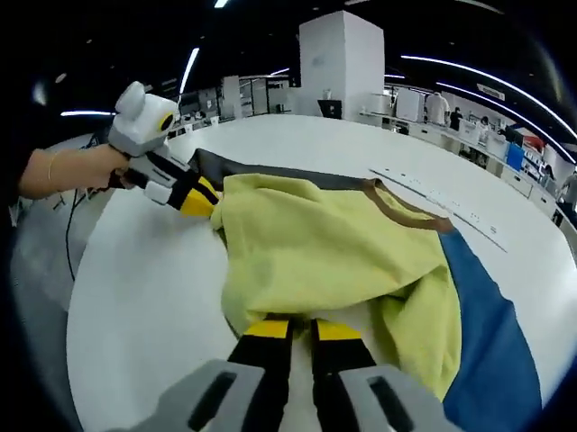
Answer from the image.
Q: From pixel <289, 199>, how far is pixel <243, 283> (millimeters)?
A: It's about 84 millimeters.
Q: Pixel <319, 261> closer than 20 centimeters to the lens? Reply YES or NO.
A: YES
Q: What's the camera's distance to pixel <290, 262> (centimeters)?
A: Looks like 13.3 centimeters.
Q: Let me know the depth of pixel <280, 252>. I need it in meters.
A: About 0.145 meters.
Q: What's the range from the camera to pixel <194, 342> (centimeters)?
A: 10.4 centimeters from the camera.
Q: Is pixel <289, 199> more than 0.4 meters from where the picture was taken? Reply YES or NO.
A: NO
